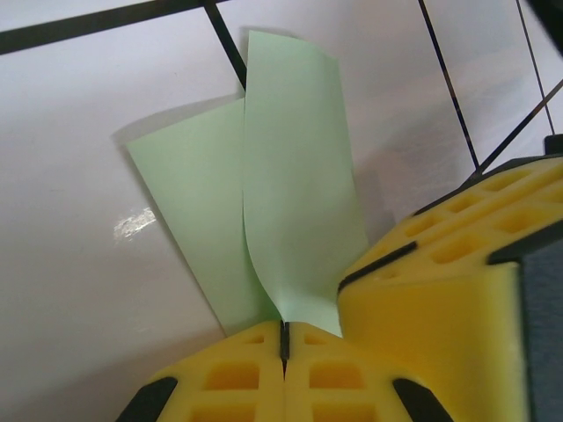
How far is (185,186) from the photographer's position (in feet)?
0.278

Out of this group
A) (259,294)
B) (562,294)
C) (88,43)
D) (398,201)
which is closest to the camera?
(562,294)

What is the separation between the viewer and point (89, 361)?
0.234 ft

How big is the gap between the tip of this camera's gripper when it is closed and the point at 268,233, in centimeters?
2.9

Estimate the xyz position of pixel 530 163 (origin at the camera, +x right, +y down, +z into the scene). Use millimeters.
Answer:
(68, -13, 93)

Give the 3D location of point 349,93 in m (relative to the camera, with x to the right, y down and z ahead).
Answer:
(0.024, -0.041, 0.118)

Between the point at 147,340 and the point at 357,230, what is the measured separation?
0.236ft

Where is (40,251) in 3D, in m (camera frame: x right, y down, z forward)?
(-0.047, 0.007, 0.068)

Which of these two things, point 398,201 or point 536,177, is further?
point 398,201

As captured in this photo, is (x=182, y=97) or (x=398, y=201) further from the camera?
(x=398, y=201)

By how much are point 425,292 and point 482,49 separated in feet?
0.540

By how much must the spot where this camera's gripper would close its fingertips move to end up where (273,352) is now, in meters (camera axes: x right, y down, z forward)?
(-0.003, -0.005, -0.021)

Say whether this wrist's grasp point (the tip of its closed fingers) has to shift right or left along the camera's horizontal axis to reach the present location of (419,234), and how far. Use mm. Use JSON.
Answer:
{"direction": "right", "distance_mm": 34}

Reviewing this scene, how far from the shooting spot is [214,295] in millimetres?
87

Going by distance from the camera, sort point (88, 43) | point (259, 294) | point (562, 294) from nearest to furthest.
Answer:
point (562, 294) → point (88, 43) → point (259, 294)

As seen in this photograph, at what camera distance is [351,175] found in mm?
117

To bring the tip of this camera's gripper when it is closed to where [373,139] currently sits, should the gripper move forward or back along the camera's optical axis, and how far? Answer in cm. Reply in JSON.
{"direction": "forward", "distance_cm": 3.0}

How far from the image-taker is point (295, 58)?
0.347 feet

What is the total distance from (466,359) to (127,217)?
0.073m

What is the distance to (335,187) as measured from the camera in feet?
0.368

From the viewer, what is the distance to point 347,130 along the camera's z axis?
0.383 ft

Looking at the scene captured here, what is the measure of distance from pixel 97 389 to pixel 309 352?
0.045m

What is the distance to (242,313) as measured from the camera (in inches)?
3.60

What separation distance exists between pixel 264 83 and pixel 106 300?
0.227ft

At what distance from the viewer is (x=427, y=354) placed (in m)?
0.066

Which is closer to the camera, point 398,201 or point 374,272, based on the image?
point 374,272
